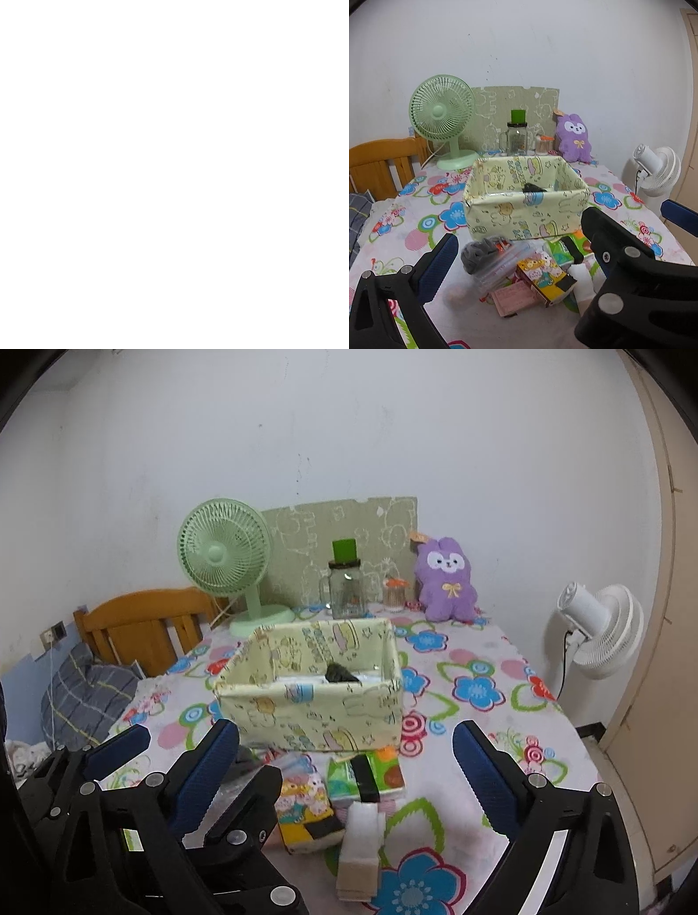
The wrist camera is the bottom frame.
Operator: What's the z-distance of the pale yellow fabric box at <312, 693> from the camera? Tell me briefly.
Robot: Along the camera's viewing axis, the pale yellow fabric box at <312, 693> is 243 millimeters out.
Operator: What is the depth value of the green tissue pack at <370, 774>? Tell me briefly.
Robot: The range from the camera to the green tissue pack at <370, 774> is 228 millimeters.
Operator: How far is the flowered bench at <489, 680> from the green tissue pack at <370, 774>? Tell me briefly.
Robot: From the flowered bench at <489, 680> to the green tissue pack at <370, 774> it is 252 millimeters.
